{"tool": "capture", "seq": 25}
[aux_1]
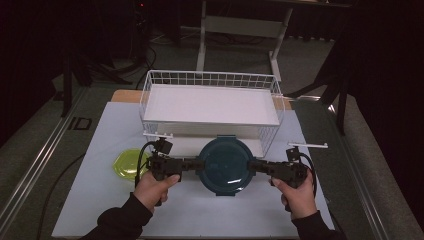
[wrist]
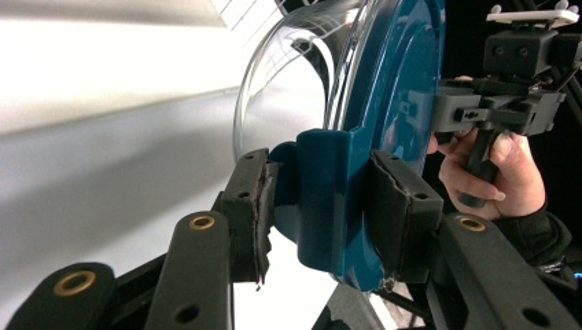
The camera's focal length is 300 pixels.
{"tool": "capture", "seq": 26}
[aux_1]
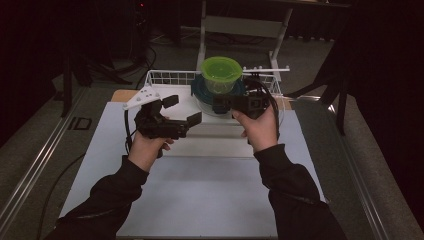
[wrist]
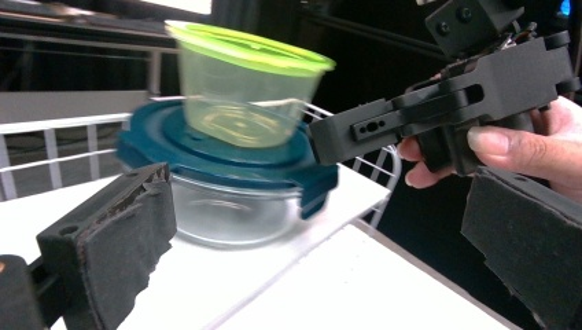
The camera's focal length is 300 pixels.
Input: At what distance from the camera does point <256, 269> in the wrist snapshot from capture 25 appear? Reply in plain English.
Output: Looking through the camera, point <256, 269> in the wrist snapshot from capture 25 is about 7.7 cm away.
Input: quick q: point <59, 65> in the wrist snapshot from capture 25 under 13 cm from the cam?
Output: no
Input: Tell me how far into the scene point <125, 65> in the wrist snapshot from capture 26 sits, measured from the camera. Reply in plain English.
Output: Measured from the camera, point <125, 65> in the wrist snapshot from capture 26 is 156.2 cm away.
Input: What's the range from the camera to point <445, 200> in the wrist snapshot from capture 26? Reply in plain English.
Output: Seen from the camera, point <445, 200> in the wrist snapshot from capture 26 lies at a depth of 115.0 cm.
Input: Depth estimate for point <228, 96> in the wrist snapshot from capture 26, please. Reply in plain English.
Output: As far as I can tell, point <228, 96> in the wrist snapshot from capture 26 is 17.3 cm from the camera.
